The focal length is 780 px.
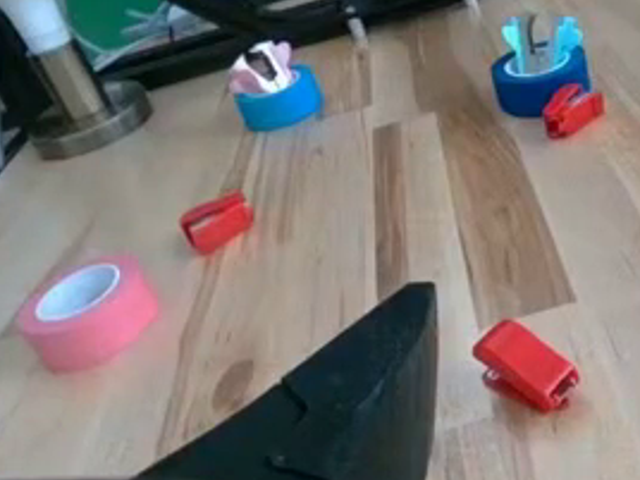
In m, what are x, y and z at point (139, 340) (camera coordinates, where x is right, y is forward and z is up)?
(-0.085, 0.414, -0.048)

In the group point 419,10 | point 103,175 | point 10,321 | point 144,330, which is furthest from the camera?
point 419,10

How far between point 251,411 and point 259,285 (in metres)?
0.343

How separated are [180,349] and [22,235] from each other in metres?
0.228

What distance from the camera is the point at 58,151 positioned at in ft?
2.204

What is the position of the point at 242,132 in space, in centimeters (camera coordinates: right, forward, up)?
(-5.4, 59.7, 8.1)

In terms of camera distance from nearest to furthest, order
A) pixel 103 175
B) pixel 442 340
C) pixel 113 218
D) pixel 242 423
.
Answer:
pixel 242 423 → pixel 442 340 → pixel 113 218 → pixel 103 175

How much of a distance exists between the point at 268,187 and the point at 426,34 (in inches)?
9.03

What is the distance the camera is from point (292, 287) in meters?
0.402

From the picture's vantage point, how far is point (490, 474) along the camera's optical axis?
0.865 ft

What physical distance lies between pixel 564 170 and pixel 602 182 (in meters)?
0.028

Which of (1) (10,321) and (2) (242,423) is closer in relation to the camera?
(2) (242,423)

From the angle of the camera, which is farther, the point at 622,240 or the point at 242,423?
the point at 622,240

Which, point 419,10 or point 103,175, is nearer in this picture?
point 103,175

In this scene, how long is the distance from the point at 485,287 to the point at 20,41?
52.4 cm

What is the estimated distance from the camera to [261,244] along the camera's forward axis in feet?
1.474

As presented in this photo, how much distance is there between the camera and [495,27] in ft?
1.994

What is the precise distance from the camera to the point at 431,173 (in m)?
0.448

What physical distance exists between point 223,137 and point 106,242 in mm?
126

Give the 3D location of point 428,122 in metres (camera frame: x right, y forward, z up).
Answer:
(0.072, 0.503, 0.077)

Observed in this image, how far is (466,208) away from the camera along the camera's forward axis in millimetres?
404

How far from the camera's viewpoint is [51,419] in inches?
15.25

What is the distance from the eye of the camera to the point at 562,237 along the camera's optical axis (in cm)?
35.4
